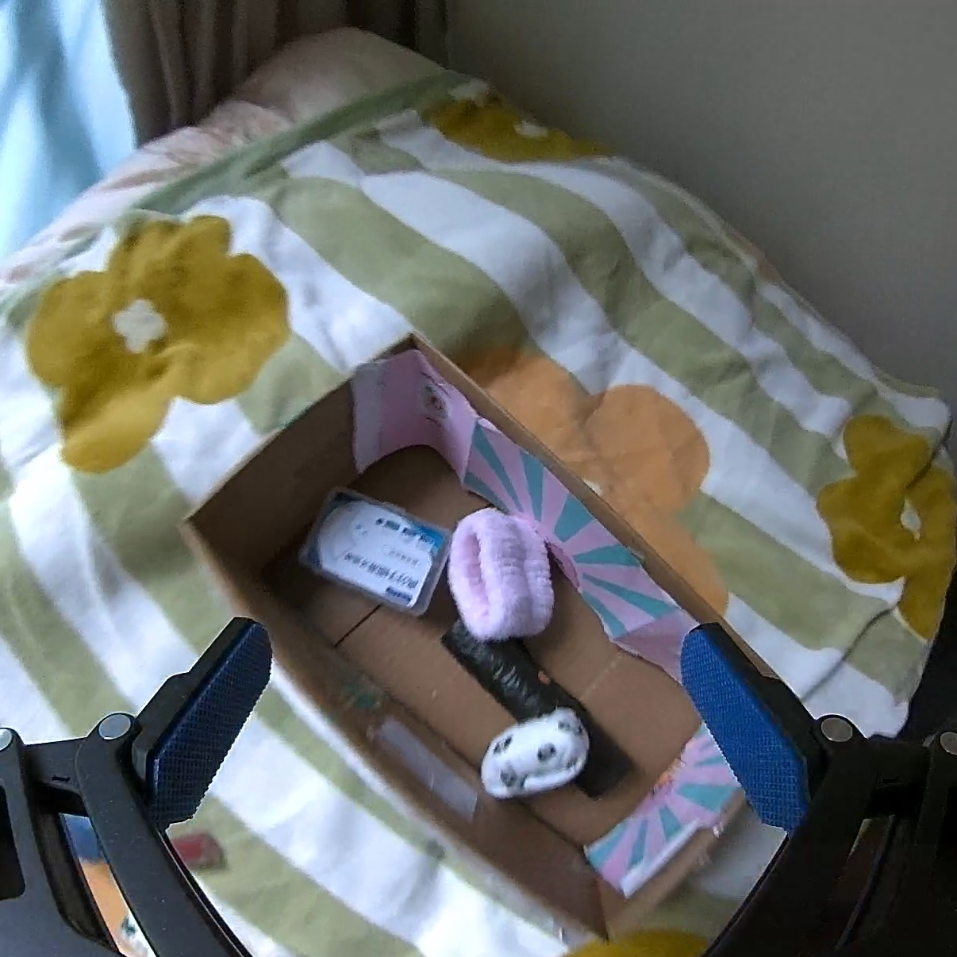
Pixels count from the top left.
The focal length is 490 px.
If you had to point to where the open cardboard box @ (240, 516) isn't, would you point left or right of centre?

right

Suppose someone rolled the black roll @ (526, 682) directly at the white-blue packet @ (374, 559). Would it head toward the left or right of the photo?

left

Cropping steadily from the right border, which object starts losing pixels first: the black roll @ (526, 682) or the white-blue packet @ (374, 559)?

the black roll

